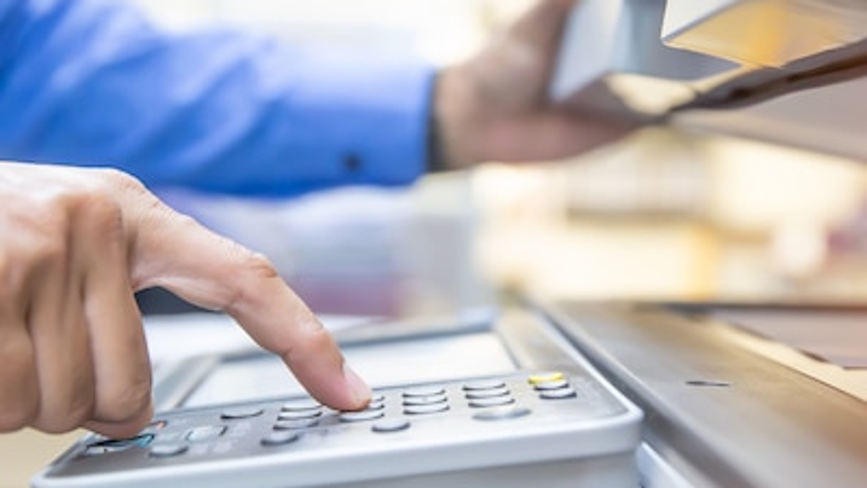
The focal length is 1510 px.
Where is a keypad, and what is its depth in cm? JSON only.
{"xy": [337, 424], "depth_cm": 50.8}
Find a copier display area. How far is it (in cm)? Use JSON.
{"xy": [371, 469], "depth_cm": 47.6}
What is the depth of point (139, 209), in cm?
50.5
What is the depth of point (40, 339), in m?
0.478
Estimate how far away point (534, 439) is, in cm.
47.3
